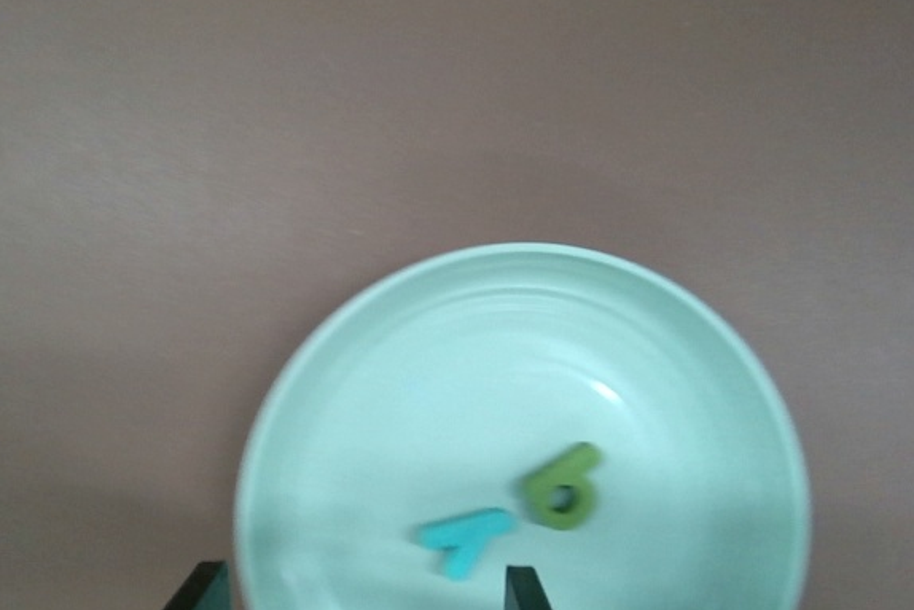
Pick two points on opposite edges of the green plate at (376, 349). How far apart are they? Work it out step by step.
Actual size: about 19.6 cm
Opposite edges: (236, 551), (792, 424)
Size in pixels = sqrt((792 - 236)^2 + (551 - 424)^2) = 570 px
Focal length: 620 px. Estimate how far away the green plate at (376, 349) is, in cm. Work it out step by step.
Depth = focal length * actual size / size in pixels = 620 * 19.6 / 570 = 21.3 cm
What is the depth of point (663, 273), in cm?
23.7
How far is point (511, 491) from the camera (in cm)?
23.4
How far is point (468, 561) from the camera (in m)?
0.232
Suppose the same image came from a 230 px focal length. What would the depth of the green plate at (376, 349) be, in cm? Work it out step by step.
Depth = focal length * actual size / size in pixels = 230 * 19.6 / 570 = 7.9 cm
